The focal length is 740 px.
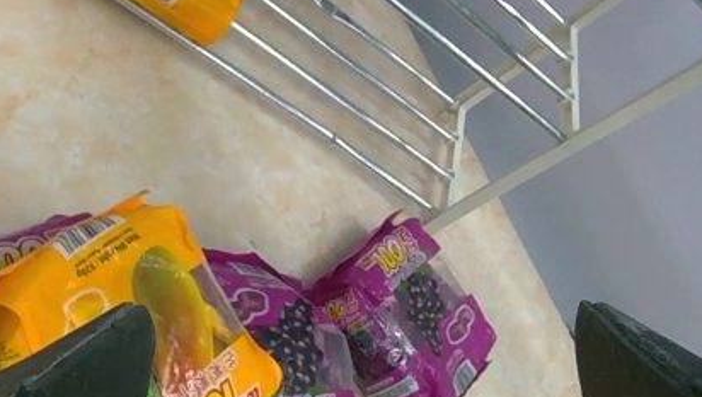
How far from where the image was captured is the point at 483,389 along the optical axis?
73.2 cm

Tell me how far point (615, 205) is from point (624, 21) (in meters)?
0.210

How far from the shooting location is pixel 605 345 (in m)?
0.127

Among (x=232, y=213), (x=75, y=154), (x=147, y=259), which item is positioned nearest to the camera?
(x=147, y=259)

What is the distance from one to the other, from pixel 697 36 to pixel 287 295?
1.718ft

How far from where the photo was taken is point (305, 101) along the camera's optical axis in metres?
0.748

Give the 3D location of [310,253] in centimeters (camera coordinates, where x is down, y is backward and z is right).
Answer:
(5.0, -66.7, -3.6)

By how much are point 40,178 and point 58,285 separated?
0.171 metres

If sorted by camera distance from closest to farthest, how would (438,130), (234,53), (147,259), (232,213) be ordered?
(147,259) < (232,213) < (234,53) < (438,130)

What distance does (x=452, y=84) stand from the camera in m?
0.923

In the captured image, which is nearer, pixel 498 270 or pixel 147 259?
pixel 147 259

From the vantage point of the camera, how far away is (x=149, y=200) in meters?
0.581

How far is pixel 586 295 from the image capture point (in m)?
0.911

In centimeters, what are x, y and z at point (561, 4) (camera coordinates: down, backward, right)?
(-22.7, -86.1, 24.7)

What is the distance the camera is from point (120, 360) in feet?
0.414

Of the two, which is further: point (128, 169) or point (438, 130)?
point (438, 130)

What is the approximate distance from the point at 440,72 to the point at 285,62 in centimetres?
27.6

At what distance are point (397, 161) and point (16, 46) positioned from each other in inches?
15.35

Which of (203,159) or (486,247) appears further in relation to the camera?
(486,247)

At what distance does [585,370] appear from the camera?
140 millimetres

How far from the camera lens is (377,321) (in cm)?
59.3

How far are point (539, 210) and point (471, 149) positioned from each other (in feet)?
0.389

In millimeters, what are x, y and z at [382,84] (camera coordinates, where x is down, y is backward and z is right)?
(-125, -816, 35)
